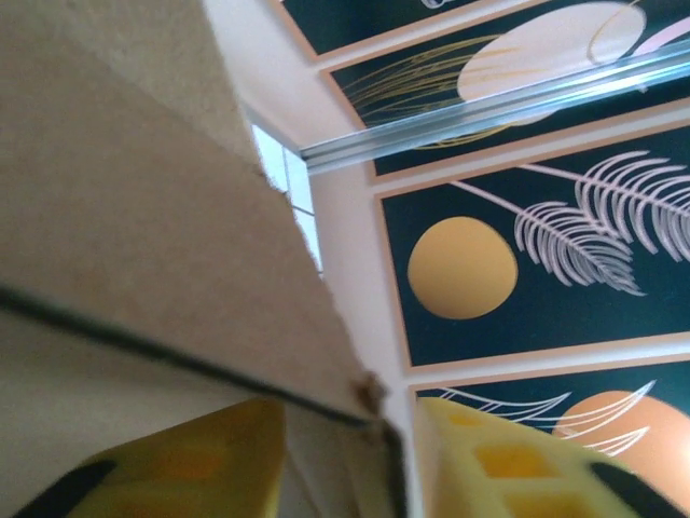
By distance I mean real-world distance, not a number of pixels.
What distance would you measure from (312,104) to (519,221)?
39.1 centimetres

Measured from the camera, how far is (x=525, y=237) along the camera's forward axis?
713mm

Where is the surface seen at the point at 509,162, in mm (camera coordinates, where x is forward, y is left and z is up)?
(729, -286, 170)

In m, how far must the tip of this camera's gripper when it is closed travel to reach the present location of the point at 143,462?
0.04

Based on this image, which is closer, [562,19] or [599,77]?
[562,19]

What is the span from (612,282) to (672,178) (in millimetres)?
181

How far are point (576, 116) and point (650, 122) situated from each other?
10.7cm

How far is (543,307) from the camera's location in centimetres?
69.8

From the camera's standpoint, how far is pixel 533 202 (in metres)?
0.71

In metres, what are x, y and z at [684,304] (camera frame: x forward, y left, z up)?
(0.636, -0.514, -0.065)

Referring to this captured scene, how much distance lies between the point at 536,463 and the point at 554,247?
27.80 inches

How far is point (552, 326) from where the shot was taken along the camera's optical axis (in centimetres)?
69.2

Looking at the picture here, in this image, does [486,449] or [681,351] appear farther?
[681,351]

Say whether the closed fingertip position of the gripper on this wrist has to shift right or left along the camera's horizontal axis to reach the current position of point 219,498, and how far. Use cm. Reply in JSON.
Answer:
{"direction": "left", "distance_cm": 1.8}

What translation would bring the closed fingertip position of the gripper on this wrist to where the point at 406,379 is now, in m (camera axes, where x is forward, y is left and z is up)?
(0.655, -0.111, -0.173)

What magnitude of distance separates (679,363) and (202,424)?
777mm

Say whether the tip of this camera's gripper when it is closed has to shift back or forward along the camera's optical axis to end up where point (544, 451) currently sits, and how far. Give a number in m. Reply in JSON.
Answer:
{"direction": "back", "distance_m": 0.025}

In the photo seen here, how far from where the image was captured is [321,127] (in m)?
0.72

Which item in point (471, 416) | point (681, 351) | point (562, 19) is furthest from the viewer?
point (681, 351)

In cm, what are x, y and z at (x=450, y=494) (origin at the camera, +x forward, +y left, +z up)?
(7.0, -1.8, -3.9)

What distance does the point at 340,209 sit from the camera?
2.647ft

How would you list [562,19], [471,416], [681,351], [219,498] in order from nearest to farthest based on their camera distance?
1. [219,498]
2. [471,416]
3. [562,19]
4. [681,351]

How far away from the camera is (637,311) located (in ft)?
2.15

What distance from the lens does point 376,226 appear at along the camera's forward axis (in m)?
0.79

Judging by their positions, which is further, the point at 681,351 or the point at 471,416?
the point at 681,351

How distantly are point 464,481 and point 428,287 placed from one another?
2.308 feet

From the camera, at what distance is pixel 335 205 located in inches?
31.87
